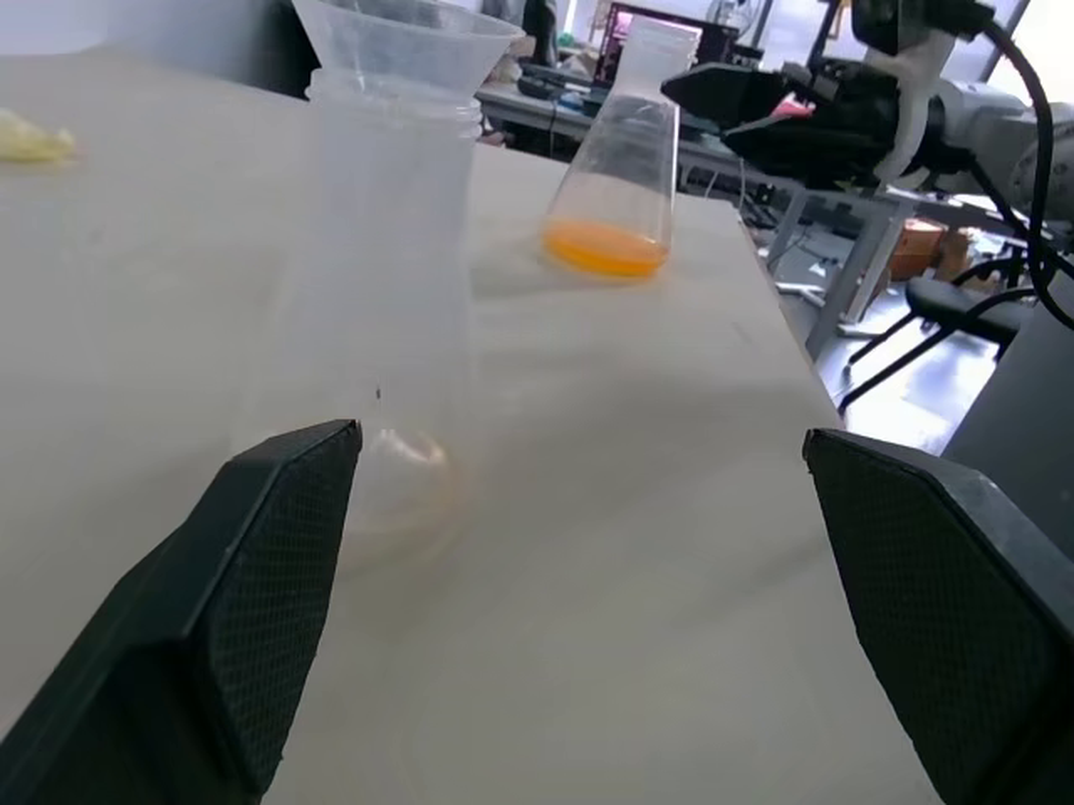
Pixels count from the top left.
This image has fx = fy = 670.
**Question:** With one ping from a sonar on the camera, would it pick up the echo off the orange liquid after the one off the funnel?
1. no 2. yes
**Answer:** 2

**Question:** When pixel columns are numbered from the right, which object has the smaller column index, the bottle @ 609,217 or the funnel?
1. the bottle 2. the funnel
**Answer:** 1

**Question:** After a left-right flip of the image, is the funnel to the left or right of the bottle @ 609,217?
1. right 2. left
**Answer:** 1

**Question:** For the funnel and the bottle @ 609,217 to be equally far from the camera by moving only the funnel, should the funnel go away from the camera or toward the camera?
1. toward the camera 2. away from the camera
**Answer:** 2

